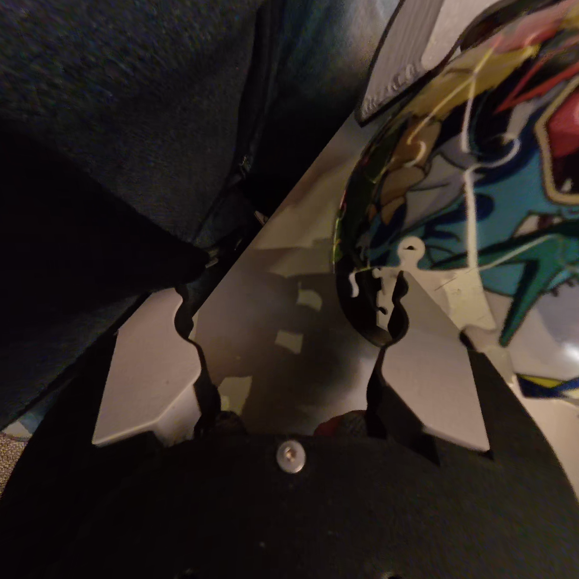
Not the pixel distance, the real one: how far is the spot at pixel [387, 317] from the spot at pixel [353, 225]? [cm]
The distance is about 8.3 centimetres.

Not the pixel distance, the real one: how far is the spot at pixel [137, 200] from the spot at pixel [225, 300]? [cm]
The distance is about 6.4 centimetres.

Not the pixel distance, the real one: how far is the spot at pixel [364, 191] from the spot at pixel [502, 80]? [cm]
The distance is about 3.3 centimetres.

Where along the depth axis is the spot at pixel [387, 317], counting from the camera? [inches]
I'd estimate 5.4 inches.

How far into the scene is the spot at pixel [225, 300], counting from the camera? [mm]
The depth is 137 millimetres.

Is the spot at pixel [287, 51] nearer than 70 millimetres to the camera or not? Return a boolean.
false

